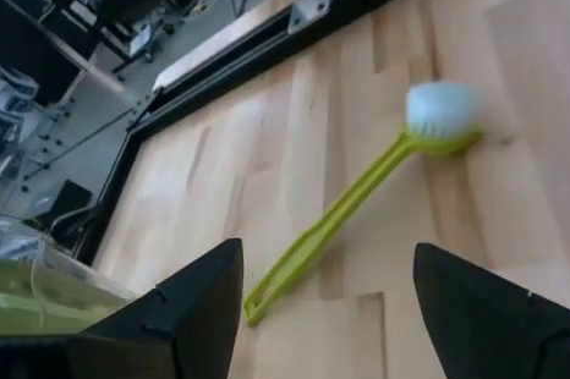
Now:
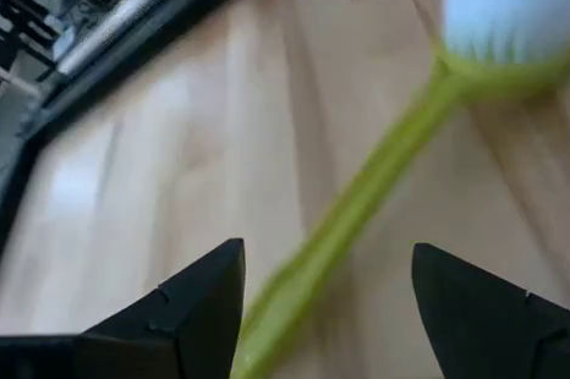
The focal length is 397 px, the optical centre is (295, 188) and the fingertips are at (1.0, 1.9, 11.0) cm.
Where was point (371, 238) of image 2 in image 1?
[356, 219]
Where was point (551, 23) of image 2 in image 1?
[463, 120]
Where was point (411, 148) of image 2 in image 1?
[380, 175]
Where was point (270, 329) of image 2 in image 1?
[295, 264]
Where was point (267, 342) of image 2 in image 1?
[291, 272]
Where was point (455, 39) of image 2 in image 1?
[410, 123]
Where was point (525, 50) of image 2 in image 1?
[443, 130]
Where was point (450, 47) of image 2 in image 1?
[408, 125]
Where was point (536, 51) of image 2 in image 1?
[453, 133]
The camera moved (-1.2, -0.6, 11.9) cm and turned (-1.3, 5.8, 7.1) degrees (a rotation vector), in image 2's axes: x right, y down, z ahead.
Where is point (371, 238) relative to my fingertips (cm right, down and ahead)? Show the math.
Same point in image 1: (356, 219)
Lens distortion: small
Without the rotation = (356, 219) rotated by (1.3, -5.8, -7.1) degrees = (318, 204)
Disparity in x = 318 − 371 = -53 px
Pixels from centre = 318 − 295 = 23 px
Depth = (focal length × move right − pixels from centre × move ahead) / disparity = (397 × (-1.2) − 23 × 11.9) / (-53) = (-476.4 − 273.7) / (-53) = -750.1 / (-53) = 14.2 cm
Right of the camera = (x − centre x) × depth / focal length = (371 − 295) × 14.2 / 397 = 2.7 cm
Down from the camera = (y − centre y) × depth / focal length = (238 − 188) × 14.2 / 397 = 1.8 cm
Offset = (right, down, depth) − fingertips = (2.7, 1.8, 14.2) − (1.0, 1.9, 11.0) = (1.7, -0.1, 3.2) cm
Between the fingers? no
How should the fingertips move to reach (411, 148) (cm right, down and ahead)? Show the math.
Same point in image 1: (380, 175)
Lens distortion: small
Without the rotation = (380, 175) rotated by (1.3, -5.8, -7.1) degrees = (336, 158)
Disparity in x = 336 − 411 = -75 px
Pixels from centre = 336 − 295 = 41 px
Depth = (focal length × move right − pixels from centre × move ahead) / disparity = (397 × (-1.2) − 41 × 11.9) / (-75) = (-476.4 − 487.9) / (-75) = -964.3 / (-75) = 12.9 cm
Right of the camera = (x − centre x) × depth / focal length = (411 − 295) × 12.9 / 397 = 3.8 cm
Down from the camera = (y − centre y) × depth / focal length = (148 − 188) × 12.9 / 397 = -1.3 cm
Offset = (right, down, depth) − fingertips = (3.8, -1.3, 12.9) − (1.0, 1.9, 11.0) = (2.8, -3.2, 1.9) cm
Between the fingers? no
